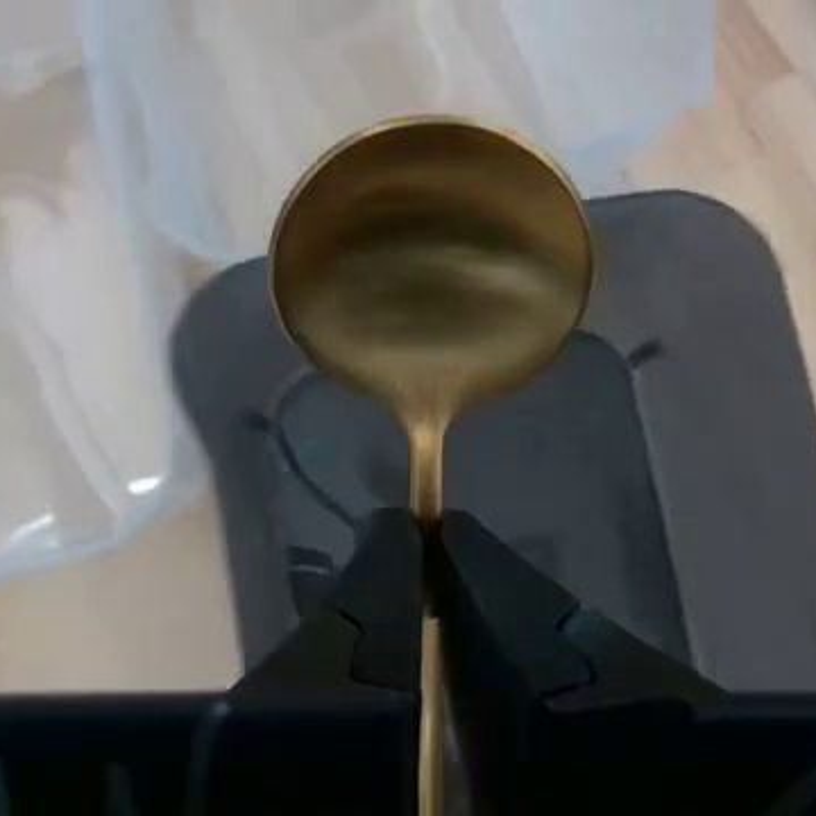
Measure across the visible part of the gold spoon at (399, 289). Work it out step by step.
Real size ≈ 3.8 cm
Edge pixels: (281, 210), (528, 375)
Apparent size = √((528 − 281)² + (375 − 210)²) = 297 px
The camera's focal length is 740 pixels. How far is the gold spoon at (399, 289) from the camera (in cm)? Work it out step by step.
Distance from the camera = focal length × real size ÷ apparent size = 740 × 3.8 ÷ 297 = 9.5 cm
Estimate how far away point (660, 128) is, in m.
0.254
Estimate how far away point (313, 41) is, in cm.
26.4
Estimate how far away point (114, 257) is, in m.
0.256
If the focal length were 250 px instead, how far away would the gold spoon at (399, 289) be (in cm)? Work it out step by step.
Distance from the camera = focal length × real size ÷ apparent size = 250 × 3.8 ÷ 297 = 3.2 cm
